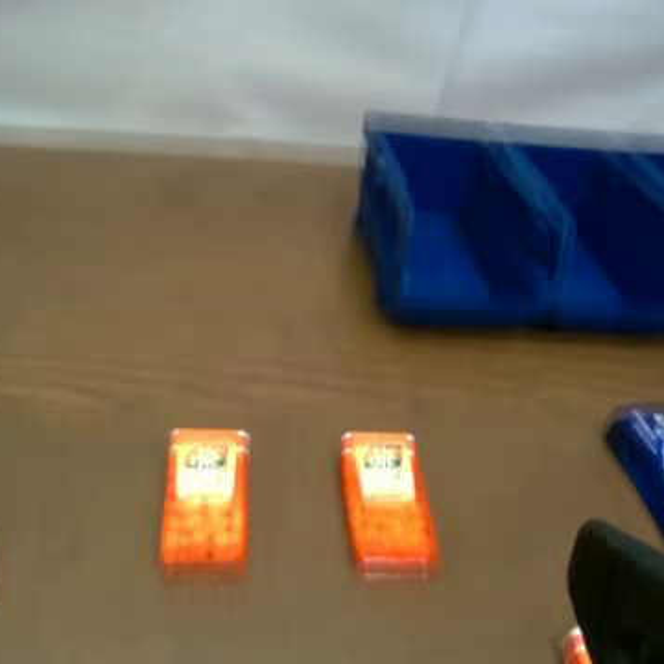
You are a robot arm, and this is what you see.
the orange box seen at [390, 519] grasp width: 38mm.
length of the orange box seen at [390, 519]: 75mm.
estimated depth of the orange box seen at [390, 519]: 277mm.
